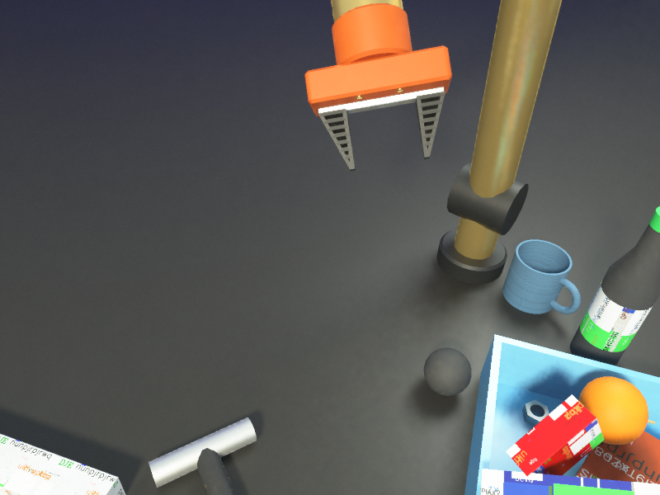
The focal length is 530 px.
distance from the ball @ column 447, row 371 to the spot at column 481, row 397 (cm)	4.8
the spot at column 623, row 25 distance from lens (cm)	186.2
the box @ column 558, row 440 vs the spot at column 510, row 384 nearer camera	box @ column 558, row 440
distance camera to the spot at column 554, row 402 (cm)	64.3
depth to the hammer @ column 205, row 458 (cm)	54.6
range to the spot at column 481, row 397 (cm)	61.0
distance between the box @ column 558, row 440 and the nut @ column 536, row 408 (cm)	17.5
